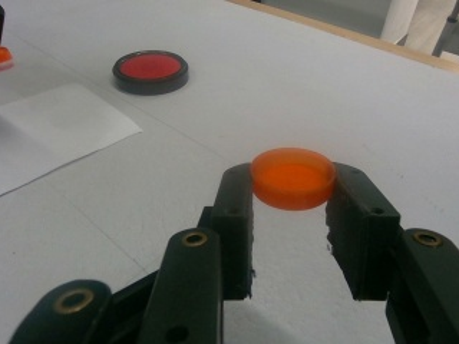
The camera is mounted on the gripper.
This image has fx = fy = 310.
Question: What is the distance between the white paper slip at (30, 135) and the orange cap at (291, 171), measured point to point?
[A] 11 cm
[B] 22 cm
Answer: [B] 22 cm

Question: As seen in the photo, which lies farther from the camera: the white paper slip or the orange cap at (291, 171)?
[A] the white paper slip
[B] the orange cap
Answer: [A] the white paper slip

